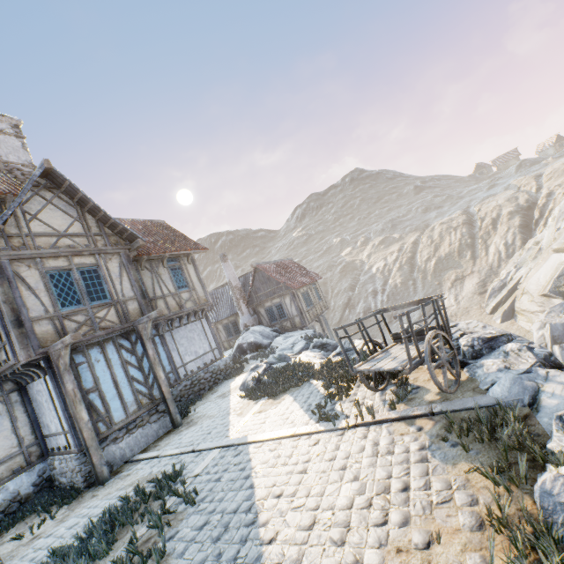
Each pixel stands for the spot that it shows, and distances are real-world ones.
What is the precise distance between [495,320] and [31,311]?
3625cm

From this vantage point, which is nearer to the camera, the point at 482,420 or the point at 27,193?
the point at 482,420

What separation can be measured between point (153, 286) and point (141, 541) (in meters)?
9.81

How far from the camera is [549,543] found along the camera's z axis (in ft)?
7.80

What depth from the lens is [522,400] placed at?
4.39 m

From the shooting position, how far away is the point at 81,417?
790 centimetres

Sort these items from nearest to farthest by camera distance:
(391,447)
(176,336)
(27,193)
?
(391,447)
(27,193)
(176,336)

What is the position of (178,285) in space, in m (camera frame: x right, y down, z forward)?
(-5.20, 0.15, 14.16)

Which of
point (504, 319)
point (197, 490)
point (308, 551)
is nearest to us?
point (308, 551)

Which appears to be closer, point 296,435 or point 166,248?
point 296,435

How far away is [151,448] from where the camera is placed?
29.7 ft

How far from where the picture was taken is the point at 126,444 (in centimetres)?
898

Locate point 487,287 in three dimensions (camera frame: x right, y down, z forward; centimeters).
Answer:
(2508, 70, 3438)

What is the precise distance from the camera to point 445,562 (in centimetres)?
271

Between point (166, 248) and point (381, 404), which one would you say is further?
point (166, 248)

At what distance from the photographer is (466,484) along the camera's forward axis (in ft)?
11.2

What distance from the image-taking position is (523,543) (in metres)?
2.61

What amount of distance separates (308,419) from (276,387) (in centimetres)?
293

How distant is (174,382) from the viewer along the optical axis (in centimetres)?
1276

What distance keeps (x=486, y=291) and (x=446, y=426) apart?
37.0 metres

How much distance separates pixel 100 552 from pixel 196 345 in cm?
988

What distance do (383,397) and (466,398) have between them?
1.75m

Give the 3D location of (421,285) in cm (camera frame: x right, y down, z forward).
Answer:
(2121, 60, 4281)
